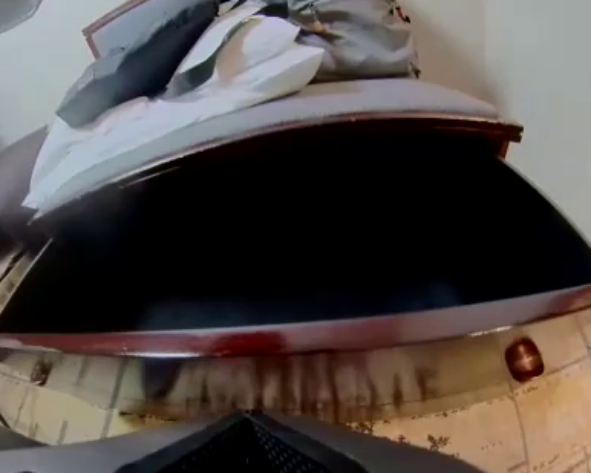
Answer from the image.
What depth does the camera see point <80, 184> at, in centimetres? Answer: Looks like 33 cm.
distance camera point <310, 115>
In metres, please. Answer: Point <310, 115> sits about 0.31 m away.
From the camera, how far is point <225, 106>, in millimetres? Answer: Close to 363 mm.
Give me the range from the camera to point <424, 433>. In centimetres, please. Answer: Close to 33 cm.
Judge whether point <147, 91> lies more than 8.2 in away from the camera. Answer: yes
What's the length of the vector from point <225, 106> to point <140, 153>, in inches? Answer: The distance is about 6 in.
